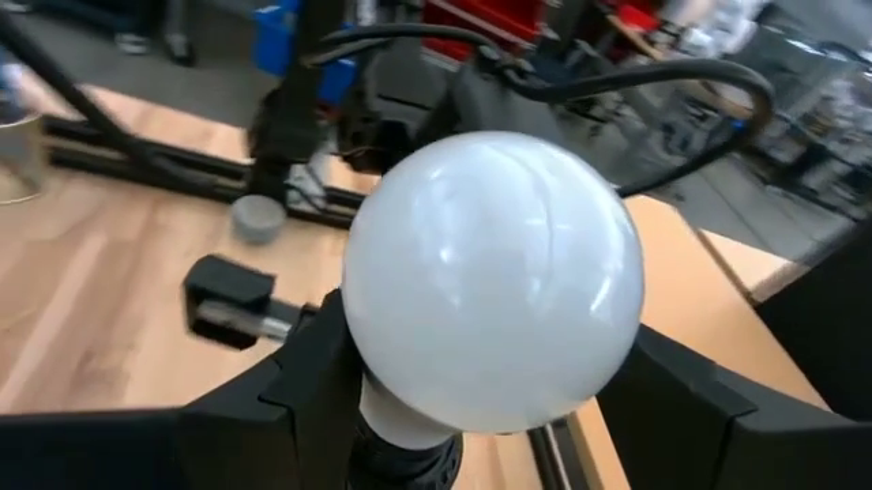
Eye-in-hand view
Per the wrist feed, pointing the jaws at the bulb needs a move up.
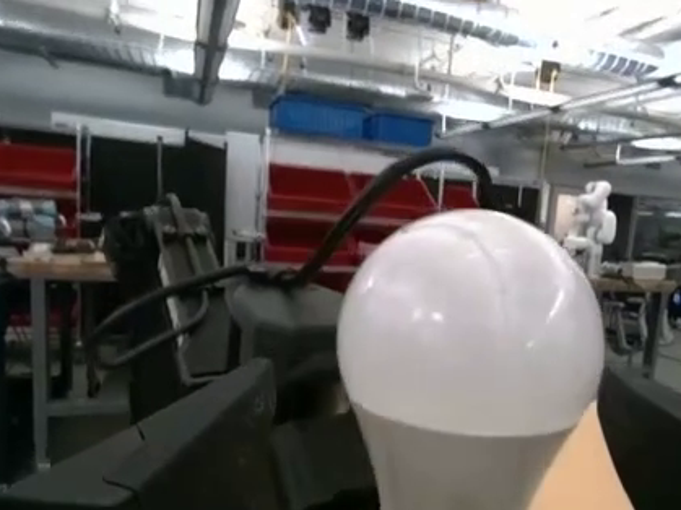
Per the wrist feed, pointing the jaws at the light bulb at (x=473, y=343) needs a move up.
